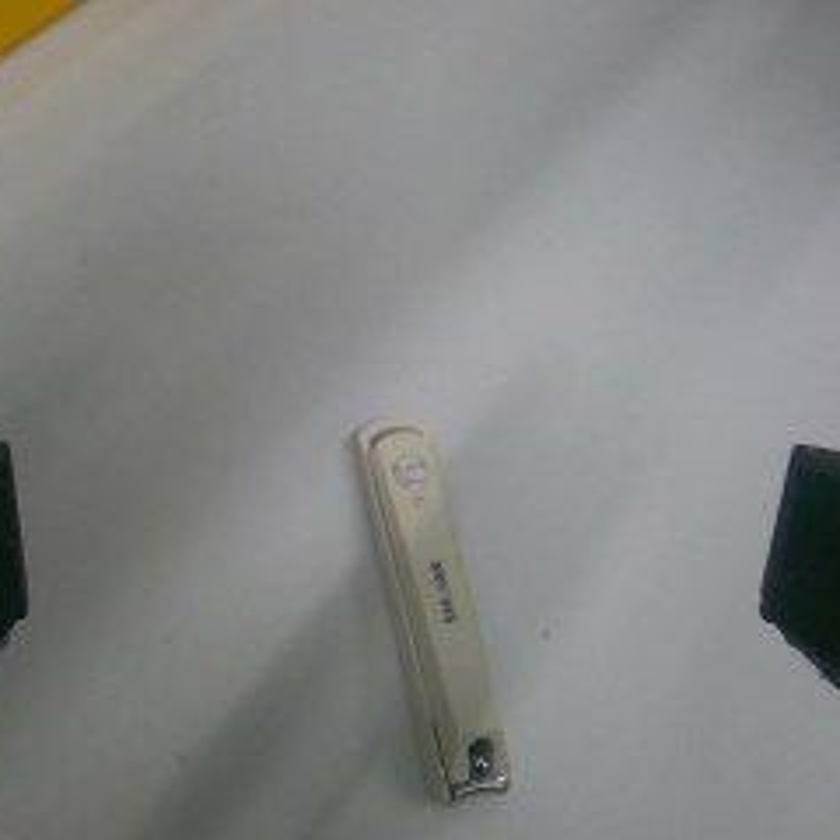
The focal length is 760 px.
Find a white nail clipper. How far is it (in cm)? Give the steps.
Pixel: (446, 673)
Edges: (394, 420), (471, 793)
Apparent size = √((471 - 394)² + (793 - 420)²) = 381 px
True size ≈ 7.2 cm
Distance from the camera = focal length × true size / apparent size = 760 × 7.2 / 381 = 14.4 cm
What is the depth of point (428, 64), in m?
0.20
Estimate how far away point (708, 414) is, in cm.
17.7
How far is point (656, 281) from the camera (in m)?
0.19
